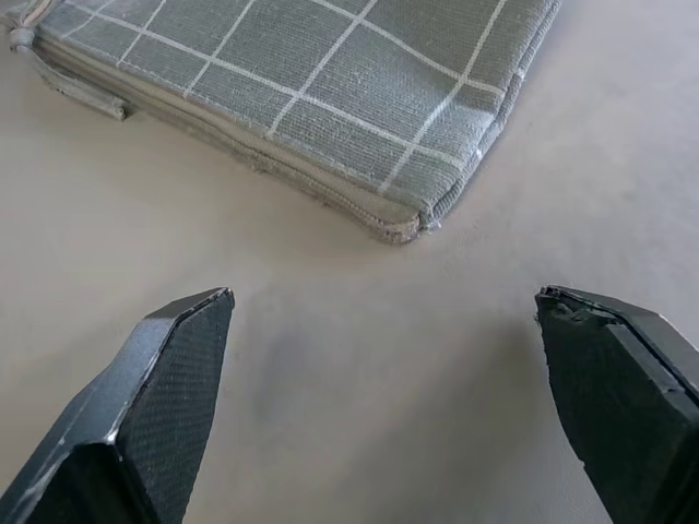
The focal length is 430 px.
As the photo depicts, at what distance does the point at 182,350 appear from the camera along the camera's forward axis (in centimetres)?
7.5

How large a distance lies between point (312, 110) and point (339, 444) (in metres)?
0.092

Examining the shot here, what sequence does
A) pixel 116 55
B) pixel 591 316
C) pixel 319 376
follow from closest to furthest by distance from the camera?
pixel 591 316 < pixel 319 376 < pixel 116 55

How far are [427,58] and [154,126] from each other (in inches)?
3.80

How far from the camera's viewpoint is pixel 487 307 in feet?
0.363

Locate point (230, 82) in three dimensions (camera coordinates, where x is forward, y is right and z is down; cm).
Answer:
(13.7, -3.6, -5.7)

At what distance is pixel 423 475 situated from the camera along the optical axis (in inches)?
3.62

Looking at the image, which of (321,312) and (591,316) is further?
(321,312)

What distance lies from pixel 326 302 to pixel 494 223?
5.2cm

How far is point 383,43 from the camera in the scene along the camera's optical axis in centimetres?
13.7

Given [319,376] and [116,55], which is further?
[116,55]

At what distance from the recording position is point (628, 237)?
0.115m

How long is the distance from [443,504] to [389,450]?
0.050ft

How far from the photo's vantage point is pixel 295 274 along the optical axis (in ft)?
0.395

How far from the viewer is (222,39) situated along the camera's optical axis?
5.77 inches

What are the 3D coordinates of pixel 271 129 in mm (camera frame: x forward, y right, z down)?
(127, -21, -39)

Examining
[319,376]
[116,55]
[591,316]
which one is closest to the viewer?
[591,316]

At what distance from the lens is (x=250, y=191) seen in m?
0.134

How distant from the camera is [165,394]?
0.218 ft

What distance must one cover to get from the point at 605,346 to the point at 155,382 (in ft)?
0.240

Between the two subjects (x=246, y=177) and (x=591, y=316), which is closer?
(x=591, y=316)

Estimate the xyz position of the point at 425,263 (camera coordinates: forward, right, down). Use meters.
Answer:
(0.118, 0.022, 0.001)

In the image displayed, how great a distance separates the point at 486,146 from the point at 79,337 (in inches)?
4.99
